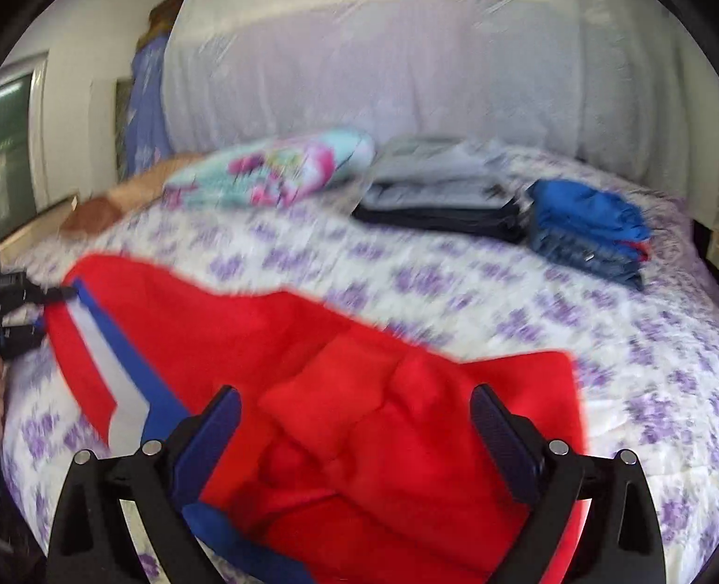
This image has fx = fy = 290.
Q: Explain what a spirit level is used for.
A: A spirit level is used to check whether a surface is perfectly horizontal or vertical.
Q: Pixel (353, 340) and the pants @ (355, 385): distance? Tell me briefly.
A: Straight-line distance, pixel (353, 340) to the pants @ (355, 385): 4.0 centimetres.
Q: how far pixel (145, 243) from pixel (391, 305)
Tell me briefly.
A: Pixel (145, 243) and pixel (391, 305) are 44.1 centimetres apart.
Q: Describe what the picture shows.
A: A black gripper is in front of a red garment with blue and white stripes on a bed with a purple-flowered sheet, with stacks of folded clothes behind it.
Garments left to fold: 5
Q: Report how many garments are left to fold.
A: There are 5 garments left to fold.
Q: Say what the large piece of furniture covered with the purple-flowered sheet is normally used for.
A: Sleeping or resting
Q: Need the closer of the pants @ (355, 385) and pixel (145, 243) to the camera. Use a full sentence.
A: Comparing the pants @ (355, 385) and pixel (145, 243), the smaller distance from the camera belongs to the pants @ (355, 385).
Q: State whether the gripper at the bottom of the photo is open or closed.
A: The gripper is open.
